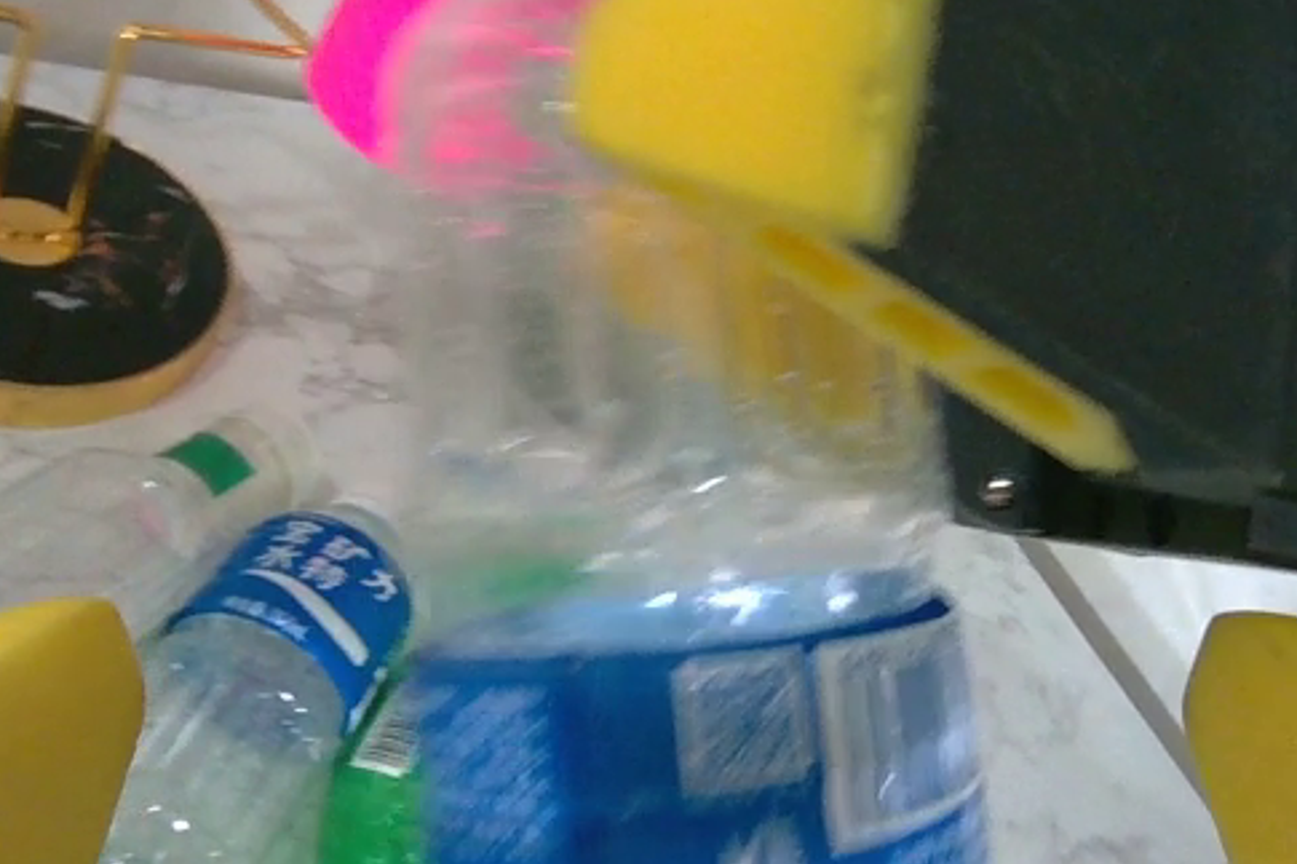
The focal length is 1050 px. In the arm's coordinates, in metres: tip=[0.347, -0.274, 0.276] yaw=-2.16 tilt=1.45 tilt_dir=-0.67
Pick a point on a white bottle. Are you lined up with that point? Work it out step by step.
White bottle: at (110, 525)
Spot straight below the gripper: below the picture
Offset right in the picture ≈ -0.060 m
Offset up in the picture ≈ 0.144 m
Picture right, in the arm's axes = (cos(yaw), sin(yaw)) = (cos(-2.16), sin(-2.16)) = (-0.556, -0.831)
Picture up, in the arm's axes = (-sin(yaw), cos(yaw)) = (0.831, -0.556)
Move = offset right · picture right + offset up · picture up = -0.060 · (-0.556, -0.831) + 0.144 · (0.831, -0.556) = (0.153, -0.030) m
New position = tip + move = (0.347, -0.274) + (0.153, -0.030) = (0.500, -0.304) m
Distance to move = √(0.153² + (-0.030)²) = 0.156 m
Lined up (within 0.02 m)? 0.156 ≥ 0.02, so no
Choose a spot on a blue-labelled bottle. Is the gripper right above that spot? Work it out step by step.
Blue-labelled bottle: at (266, 672)
Spot straight below the gripper: below the picture
Offset right in the picture ≈ -0.005 m
Offset up in the picture ≈ 0.113 m
Picture right, in the arm's axes = (cos(yaw), sin(yaw)) = (cos(-2.16), sin(-2.16)) = (-0.556, -0.831)
Picture up, in the arm's axes = (-sin(yaw), cos(yaw)) = (0.831, -0.556)
Move = offset right · picture right + offset up · picture up = -0.005 · (-0.556, -0.831) + 0.113 · (0.831, -0.556) = (0.097, -0.059) m
New position = tip + move = (0.347, -0.274) + (0.097, -0.059) = (0.444, -0.333) m
Distance to move = √(0.097² + (-0.059)²) = 0.114 m
Lined up (within 0.02 m)? 0.114 ≥ 0.02, so no
